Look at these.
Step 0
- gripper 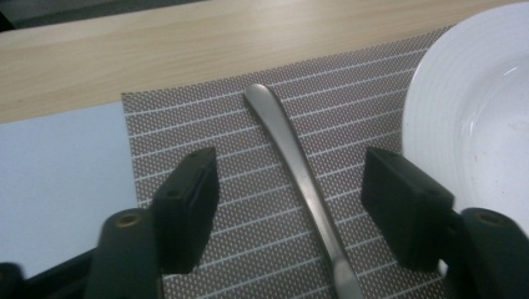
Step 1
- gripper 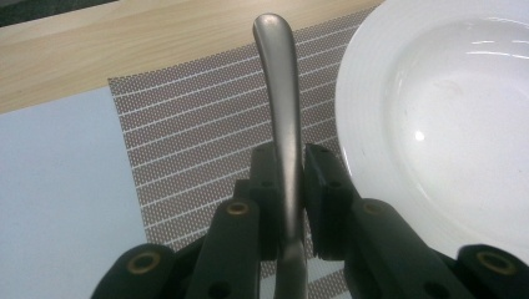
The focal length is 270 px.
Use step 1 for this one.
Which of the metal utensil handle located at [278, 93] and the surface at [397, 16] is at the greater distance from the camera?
the surface at [397, 16]
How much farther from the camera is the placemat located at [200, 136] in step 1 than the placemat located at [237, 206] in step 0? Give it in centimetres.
3.8 cm
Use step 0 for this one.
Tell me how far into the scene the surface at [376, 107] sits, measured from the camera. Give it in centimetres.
16.1 cm
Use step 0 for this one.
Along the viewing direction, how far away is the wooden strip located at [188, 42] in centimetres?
20.2 cm
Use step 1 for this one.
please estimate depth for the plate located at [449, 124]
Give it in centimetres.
17.3 cm
